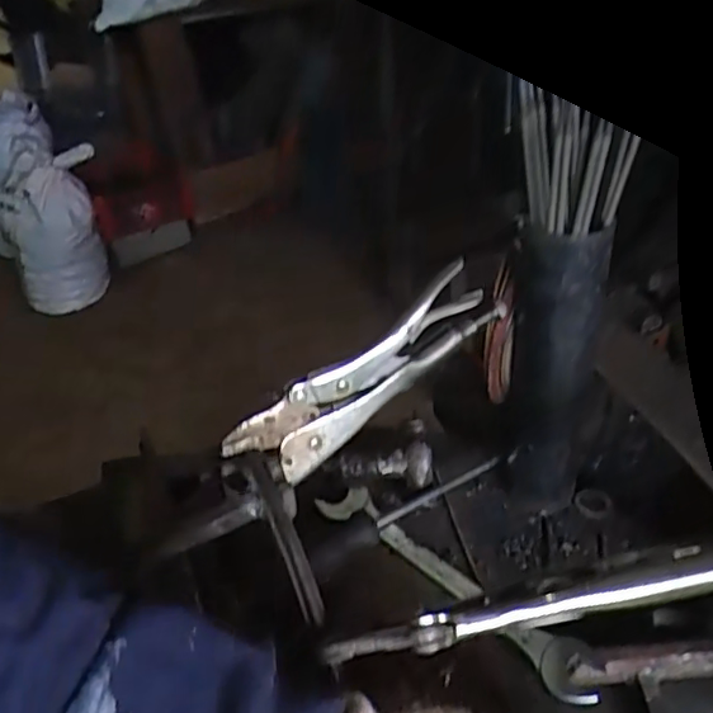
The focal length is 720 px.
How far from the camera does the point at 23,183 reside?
6.965 feet

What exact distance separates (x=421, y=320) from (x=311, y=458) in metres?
0.10

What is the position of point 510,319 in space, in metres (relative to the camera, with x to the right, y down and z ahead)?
(0.099, -0.024, 0.463)

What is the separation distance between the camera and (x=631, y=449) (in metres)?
0.58

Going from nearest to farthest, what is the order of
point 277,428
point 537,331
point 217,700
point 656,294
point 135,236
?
point 217,700, point 277,428, point 537,331, point 656,294, point 135,236

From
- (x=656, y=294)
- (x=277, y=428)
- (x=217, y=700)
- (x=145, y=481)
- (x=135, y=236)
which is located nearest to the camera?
(x=217, y=700)

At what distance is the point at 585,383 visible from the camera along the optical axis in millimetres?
468

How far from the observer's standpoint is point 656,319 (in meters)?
1.92

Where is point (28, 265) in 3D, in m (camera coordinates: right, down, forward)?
(-1.075, -0.297, 2.366)

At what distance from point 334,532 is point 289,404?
0.12m

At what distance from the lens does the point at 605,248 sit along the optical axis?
15.93 inches

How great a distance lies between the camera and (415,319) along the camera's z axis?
40.7 centimetres

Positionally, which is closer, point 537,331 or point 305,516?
point 537,331

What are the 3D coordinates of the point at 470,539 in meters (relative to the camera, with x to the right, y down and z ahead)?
(0.081, 0.131, 0.517)

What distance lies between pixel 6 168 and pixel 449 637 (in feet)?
8.27

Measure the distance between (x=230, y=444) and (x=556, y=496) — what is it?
25.5 cm

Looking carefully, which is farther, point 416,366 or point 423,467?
point 423,467

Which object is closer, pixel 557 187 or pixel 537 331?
pixel 557 187

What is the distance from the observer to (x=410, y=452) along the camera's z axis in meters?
0.51

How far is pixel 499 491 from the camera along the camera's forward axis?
0.54 meters

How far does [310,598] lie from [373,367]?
139mm

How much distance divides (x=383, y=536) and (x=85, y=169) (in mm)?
2351

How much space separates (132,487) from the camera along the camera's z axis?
0.48 m
